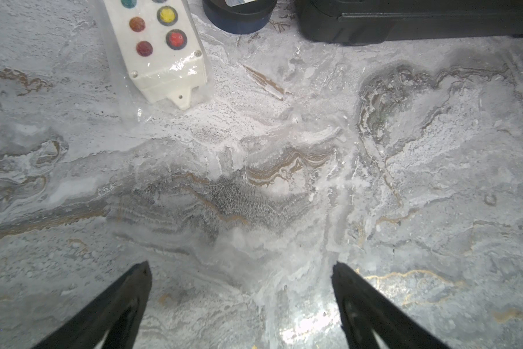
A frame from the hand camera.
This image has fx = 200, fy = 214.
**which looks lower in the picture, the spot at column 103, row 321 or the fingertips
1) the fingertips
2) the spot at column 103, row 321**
2)

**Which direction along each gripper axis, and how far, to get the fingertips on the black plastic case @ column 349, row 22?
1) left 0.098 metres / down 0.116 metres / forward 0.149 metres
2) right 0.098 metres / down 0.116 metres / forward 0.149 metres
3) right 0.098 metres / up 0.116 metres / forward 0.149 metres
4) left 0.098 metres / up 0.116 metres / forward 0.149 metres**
3)

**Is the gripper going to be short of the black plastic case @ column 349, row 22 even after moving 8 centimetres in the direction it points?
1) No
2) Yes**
2)

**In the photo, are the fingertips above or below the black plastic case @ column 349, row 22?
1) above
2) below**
2)

